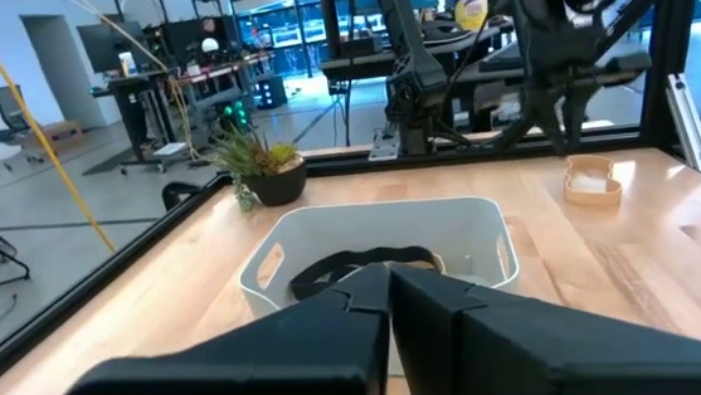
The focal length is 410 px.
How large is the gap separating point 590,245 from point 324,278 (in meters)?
0.267

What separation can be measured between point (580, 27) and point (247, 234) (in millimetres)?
466

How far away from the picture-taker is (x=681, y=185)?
0.491 meters

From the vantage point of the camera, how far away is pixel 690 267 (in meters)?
0.352

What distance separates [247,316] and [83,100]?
19.003 feet

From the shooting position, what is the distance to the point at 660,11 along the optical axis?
561mm

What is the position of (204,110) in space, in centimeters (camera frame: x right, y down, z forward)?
(-164.2, -98.0, 456.6)

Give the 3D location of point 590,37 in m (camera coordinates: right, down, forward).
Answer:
(0.251, -0.168, 0.430)

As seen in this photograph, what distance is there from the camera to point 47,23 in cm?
463.9

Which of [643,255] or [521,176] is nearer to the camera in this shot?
[643,255]

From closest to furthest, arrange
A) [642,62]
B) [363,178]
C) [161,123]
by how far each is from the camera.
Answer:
[642,62]
[363,178]
[161,123]

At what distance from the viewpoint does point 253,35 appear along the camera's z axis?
14.874ft

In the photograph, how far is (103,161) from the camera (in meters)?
4.666

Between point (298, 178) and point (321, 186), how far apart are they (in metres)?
0.062

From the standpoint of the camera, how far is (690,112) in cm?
55.6

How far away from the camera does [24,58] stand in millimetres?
4619

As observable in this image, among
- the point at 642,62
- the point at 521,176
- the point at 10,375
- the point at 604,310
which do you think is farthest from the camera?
the point at 521,176

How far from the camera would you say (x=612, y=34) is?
592 millimetres

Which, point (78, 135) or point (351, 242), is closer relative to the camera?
point (351, 242)

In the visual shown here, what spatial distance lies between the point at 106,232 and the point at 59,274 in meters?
0.551

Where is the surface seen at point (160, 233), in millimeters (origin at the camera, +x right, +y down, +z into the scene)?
(-280, 53, 594)

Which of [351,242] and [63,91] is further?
[63,91]

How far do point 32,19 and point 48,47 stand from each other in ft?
1.014
